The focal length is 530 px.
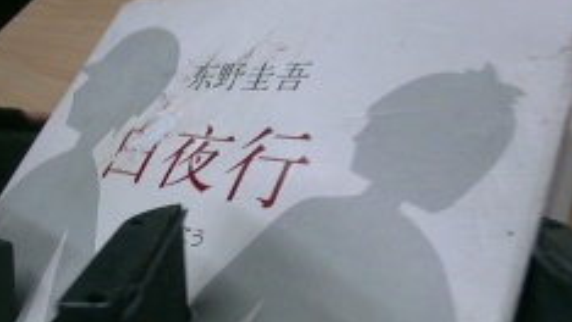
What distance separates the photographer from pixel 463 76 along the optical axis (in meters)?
0.096

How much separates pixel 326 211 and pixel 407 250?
16 mm

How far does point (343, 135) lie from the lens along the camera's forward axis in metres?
0.100

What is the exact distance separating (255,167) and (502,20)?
0.176 feet

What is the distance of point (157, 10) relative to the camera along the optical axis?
0.569 feet

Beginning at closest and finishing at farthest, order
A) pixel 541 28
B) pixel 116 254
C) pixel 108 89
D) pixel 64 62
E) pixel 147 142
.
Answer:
pixel 116 254
pixel 541 28
pixel 147 142
pixel 108 89
pixel 64 62

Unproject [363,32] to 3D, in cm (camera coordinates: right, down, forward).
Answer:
(1.6, -2.7, 11.6)

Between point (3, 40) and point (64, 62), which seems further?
point (3, 40)

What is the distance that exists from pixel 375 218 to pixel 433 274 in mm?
14

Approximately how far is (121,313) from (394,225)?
44 mm

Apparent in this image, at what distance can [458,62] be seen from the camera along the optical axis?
3.89 inches

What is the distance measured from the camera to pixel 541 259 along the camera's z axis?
2.85 inches

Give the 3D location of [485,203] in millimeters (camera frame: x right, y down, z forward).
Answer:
(30, 7, 80)

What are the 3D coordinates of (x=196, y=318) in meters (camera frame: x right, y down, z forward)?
(-0.015, 0.027, 0.090)

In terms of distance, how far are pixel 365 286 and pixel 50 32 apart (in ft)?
1.318

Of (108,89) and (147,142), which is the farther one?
(108,89)

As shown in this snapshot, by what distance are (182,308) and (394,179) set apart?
4.2 cm

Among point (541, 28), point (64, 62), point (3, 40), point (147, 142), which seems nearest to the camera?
point (541, 28)

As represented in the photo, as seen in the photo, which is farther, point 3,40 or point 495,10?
point 3,40

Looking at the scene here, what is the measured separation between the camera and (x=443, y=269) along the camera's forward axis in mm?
77

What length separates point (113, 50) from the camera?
0.570ft

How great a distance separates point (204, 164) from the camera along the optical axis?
0.370ft

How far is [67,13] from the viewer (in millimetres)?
424
